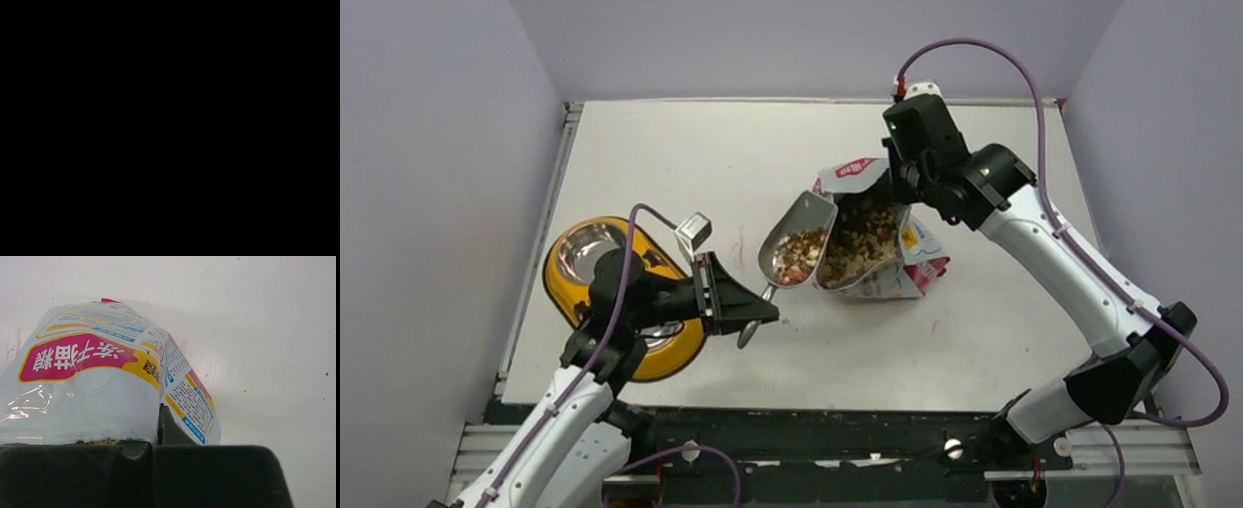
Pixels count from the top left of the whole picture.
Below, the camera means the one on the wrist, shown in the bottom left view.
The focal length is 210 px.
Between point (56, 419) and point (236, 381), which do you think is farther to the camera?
point (236, 381)

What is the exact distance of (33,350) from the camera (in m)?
0.14

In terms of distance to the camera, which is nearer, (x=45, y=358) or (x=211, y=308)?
(x=45, y=358)

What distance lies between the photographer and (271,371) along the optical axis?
1.416ft

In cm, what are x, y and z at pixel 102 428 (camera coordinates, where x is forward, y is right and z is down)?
(9.6, -3.1, 2.1)

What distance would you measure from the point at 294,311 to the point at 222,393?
0.24m

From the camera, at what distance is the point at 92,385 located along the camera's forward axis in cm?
11.2

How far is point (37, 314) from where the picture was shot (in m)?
0.39

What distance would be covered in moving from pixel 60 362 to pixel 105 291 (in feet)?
1.07

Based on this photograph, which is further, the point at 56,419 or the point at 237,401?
the point at 237,401

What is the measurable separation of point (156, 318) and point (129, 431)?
35.1cm

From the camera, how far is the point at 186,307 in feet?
1.36

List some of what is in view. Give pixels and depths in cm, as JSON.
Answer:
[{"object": "bag", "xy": [95, 398], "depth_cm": 10.7}]

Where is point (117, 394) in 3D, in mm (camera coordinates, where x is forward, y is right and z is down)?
(106, -26, 6)

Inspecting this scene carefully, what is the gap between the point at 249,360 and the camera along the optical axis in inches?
16.83

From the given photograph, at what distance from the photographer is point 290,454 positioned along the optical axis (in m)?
0.44

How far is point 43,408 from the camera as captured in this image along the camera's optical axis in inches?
4.60

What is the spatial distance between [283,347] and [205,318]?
0.18 metres
